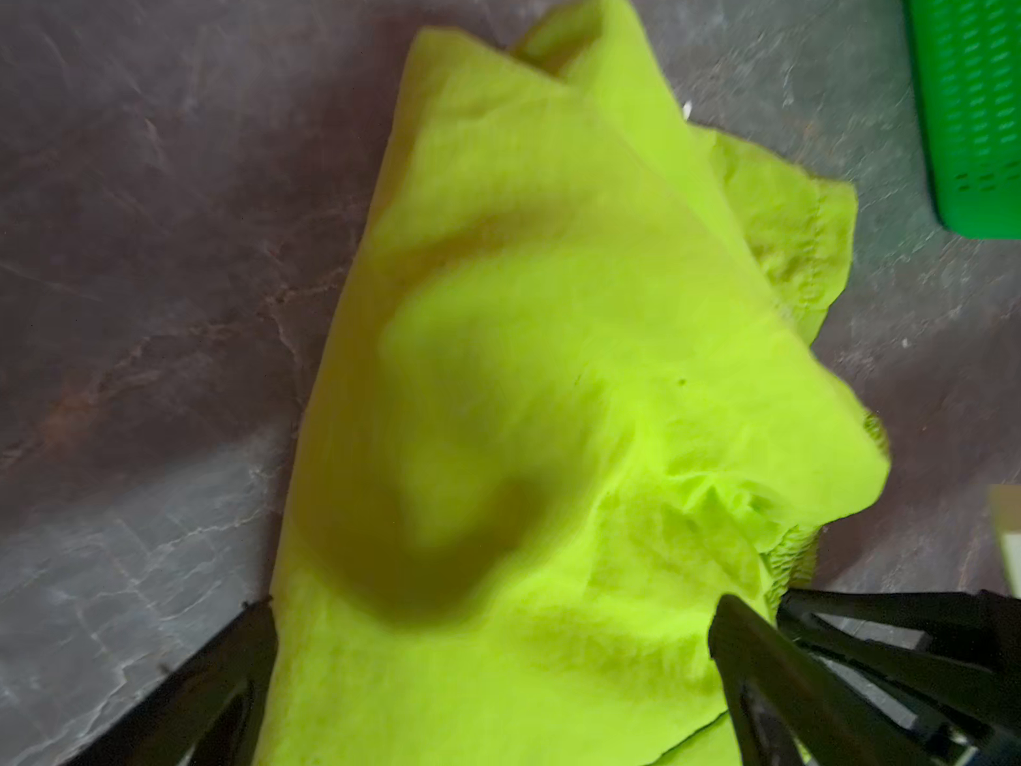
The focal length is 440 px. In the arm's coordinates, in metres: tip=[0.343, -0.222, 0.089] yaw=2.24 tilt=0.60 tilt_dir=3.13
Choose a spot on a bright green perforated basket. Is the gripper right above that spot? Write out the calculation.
Bright green perforated basket: pixel (1014, 46)
Going straight down, the gripper lands at: (405, 513)
Gap right in the picture: about 0.332 m
Gap up in the picture: about 0.220 m
Picture right, in the arm's axes = (cos(yaw), sin(yaw)) = (cos(2.24), sin(2.24)) = (-0.620, 0.784)
Picture up, in the arm's axes = (-sin(yaw), cos(yaw)) = (-0.784, -0.620)
Move = gap right * picture right + gap up * picture up = 0.332 * (-0.620, 0.784) + 0.220 * (-0.784, -0.620) = (-0.378, 0.124) m
Target = tip + move = (0.343, -0.222) + (-0.378, 0.124) = (-0.035, -0.098) m
Length of the move = sqrt((-0.378)^2 + 0.124^2) = 0.398 m
Lined up (within 0.02 m)? 0.398 >= 0.02, so no
